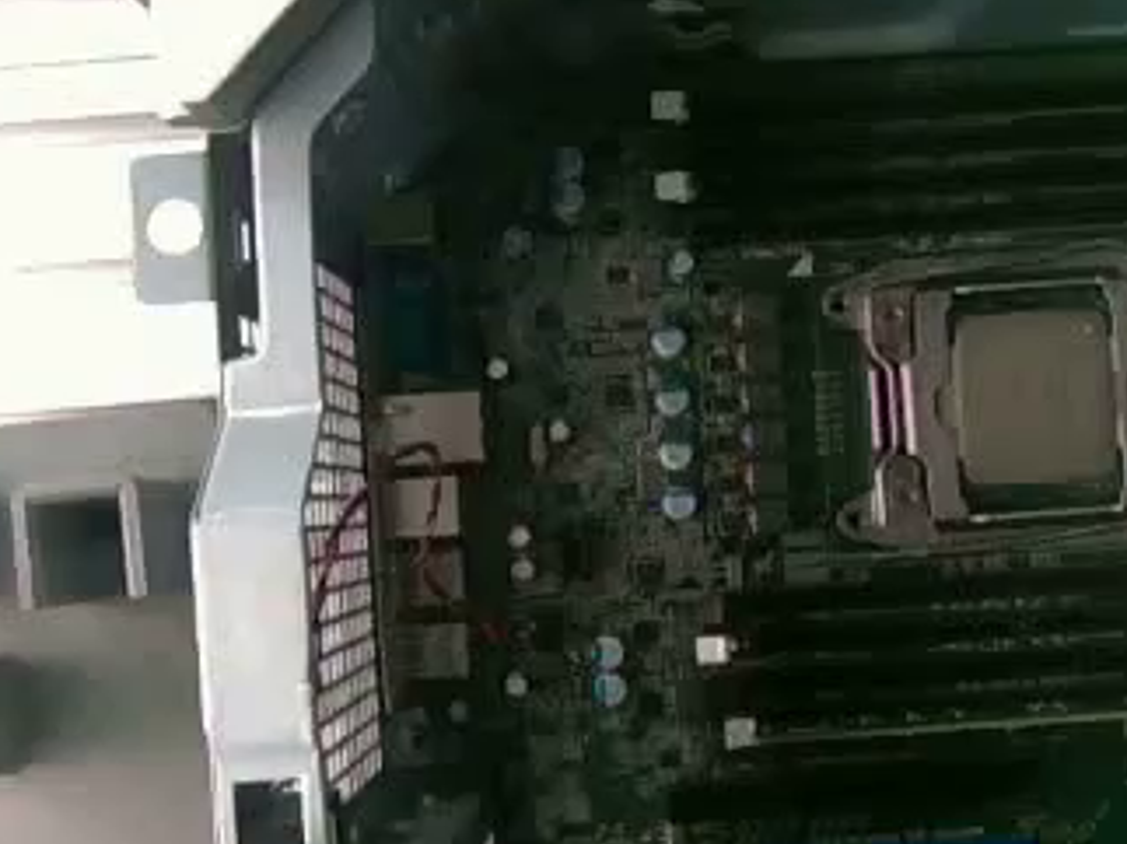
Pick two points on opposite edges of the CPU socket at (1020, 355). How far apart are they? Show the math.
Actual size ~ 6.9 cm
Endpoints: (1013, 258), (1035, 526)
Apparent size = sqrt((1035 - 1013)**2 + (526 - 258)**2) = 269 px
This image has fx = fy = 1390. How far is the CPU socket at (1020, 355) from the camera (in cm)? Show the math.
Distance = focal length * actual size / apparent size = 1390 * 6.9 / 269 = 35.7 cm
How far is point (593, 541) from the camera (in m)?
0.35
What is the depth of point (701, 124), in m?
0.36
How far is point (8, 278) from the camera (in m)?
0.37
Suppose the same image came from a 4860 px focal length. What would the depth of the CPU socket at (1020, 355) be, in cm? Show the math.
Distance = focal length * actual size / apparent size = 4860 * 6.9 / 269 = 124.7 cm
